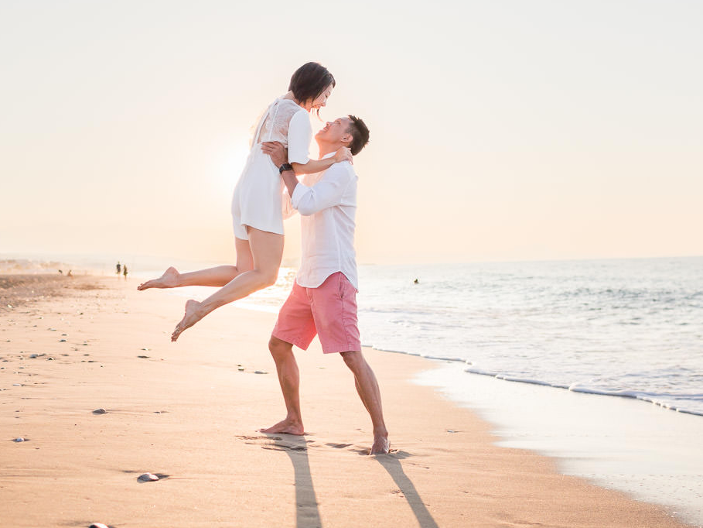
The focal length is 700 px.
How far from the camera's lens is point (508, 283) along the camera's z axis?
4594 cm

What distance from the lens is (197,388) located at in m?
5.77

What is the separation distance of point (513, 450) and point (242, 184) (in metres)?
2.37

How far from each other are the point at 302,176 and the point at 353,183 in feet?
1.26

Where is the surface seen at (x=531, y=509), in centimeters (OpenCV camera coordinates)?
(81, 110, 311)

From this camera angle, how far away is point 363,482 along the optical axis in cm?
330

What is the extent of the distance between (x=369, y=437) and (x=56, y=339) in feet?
18.1

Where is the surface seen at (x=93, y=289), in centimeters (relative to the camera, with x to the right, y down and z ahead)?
(-1129, 113, 3066)

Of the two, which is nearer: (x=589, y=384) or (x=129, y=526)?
(x=129, y=526)

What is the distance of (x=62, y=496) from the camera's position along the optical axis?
2.66m

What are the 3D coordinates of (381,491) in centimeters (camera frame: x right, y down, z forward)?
(14, 104, 317)

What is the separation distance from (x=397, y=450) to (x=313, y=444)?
0.50m

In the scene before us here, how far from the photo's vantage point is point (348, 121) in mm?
4269

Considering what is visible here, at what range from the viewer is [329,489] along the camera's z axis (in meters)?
3.13

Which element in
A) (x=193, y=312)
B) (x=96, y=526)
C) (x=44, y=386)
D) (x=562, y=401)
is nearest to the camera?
(x=96, y=526)

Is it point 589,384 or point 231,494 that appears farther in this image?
point 589,384

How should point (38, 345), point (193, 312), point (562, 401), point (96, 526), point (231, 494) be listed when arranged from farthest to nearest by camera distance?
point (38, 345)
point (562, 401)
point (193, 312)
point (231, 494)
point (96, 526)

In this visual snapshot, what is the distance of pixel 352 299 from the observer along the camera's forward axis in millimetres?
4053

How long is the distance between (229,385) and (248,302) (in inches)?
727

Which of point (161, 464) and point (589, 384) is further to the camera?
point (589, 384)

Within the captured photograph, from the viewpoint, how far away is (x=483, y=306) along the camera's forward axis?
880 inches

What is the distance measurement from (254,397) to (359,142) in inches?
95.1

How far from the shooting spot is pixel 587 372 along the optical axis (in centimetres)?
815
